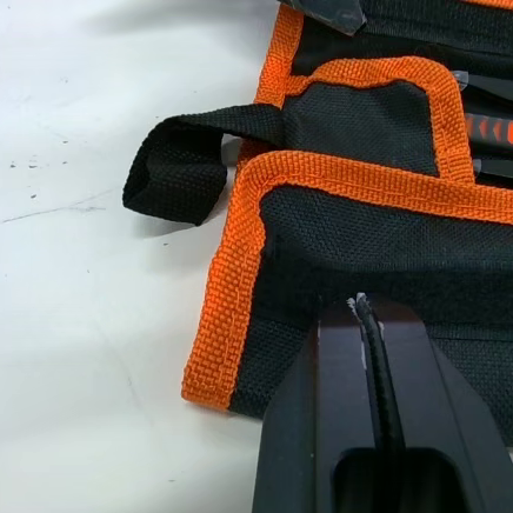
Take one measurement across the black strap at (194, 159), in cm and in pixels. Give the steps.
Real span ≈ 4.2 cm
Opposite edges: (139, 212), (253, 105)
Span in the image = √((253 - 139)² + (212 - 105)²) = 156 px
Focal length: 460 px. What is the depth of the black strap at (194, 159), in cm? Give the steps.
Depth = focal length · real span / span in the image = 460 · 4.2 / 156 = 12.4 cm
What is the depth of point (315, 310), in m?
0.10
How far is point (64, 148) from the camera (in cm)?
13.5
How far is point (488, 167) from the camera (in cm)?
13.3
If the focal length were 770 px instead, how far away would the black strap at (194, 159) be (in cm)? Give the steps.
Depth = focal length · real span / span in the image = 770 · 4.2 / 156 = 20.7 cm
